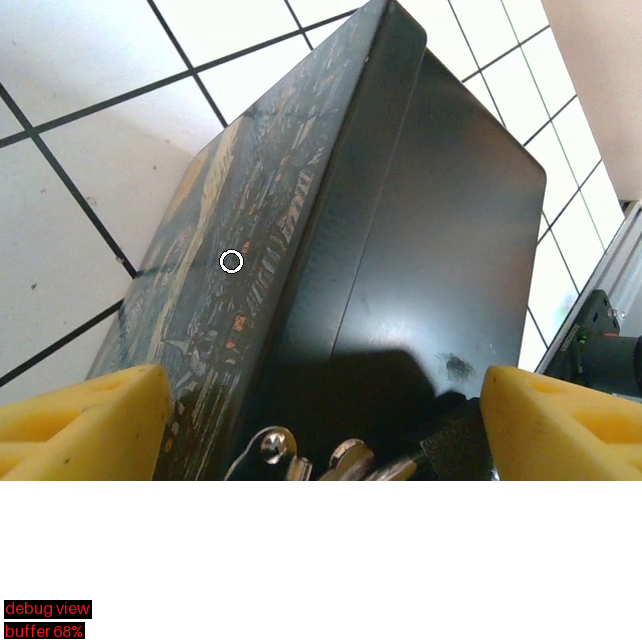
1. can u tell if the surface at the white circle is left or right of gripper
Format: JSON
{"value": "left"}
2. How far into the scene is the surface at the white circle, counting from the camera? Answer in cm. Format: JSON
{"value_cm": 11.1}
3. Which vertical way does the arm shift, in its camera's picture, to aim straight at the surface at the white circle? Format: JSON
{"value": "up"}
